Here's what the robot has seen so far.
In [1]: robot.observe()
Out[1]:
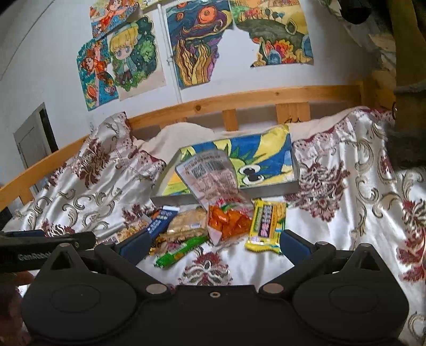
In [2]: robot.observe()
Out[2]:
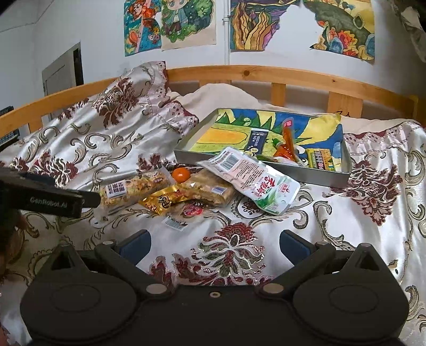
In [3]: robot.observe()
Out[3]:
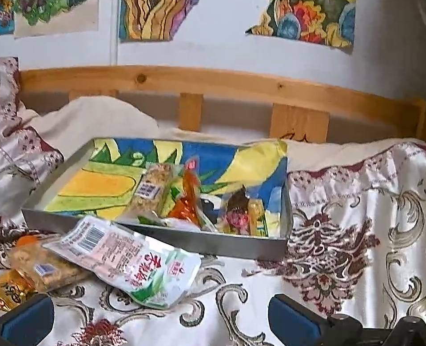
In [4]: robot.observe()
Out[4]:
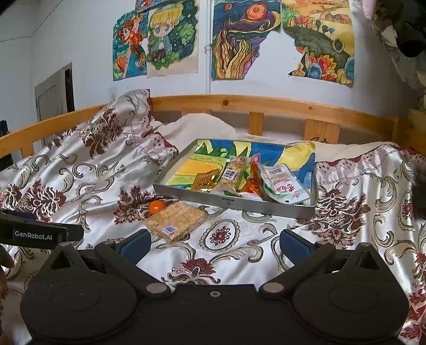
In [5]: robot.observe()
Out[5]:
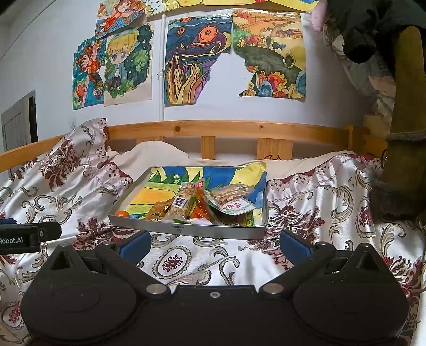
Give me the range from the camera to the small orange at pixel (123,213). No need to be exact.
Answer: 416 millimeters.
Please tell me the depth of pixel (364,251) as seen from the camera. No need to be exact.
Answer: 69 millimeters.
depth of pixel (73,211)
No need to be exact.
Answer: 368 millimeters.
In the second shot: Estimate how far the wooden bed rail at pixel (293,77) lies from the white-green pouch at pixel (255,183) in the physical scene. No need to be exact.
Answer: 426 millimeters.
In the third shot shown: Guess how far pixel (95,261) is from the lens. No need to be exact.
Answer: 320 millimeters.
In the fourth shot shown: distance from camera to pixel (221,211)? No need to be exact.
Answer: 388 millimeters.
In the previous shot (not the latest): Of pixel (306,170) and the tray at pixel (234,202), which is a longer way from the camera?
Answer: Pixel (306,170).
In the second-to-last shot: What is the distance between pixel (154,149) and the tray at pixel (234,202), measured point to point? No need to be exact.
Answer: 310 millimeters.
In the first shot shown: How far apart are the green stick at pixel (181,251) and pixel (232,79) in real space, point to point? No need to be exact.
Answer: 620 millimeters.
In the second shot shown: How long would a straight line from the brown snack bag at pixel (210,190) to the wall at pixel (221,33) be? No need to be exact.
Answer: 637 millimeters.
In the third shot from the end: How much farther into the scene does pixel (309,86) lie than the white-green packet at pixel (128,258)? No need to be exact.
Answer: 291 millimeters.
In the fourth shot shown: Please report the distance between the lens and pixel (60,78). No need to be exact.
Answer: 944 millimeters.
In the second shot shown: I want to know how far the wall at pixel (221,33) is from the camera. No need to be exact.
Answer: 579 millimeters.
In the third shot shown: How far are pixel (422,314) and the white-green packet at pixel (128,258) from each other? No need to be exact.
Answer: 318 millimeters.
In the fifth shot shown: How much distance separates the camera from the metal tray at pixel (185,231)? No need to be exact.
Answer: 378 millimeters.
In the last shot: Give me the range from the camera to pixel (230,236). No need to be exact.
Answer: 363 millimeters.
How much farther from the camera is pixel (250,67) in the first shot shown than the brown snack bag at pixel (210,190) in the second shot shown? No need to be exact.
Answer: 342 millimeters.
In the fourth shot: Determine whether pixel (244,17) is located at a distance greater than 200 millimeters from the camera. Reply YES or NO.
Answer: YES.
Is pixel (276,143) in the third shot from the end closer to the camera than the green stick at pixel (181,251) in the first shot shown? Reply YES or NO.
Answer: NO.
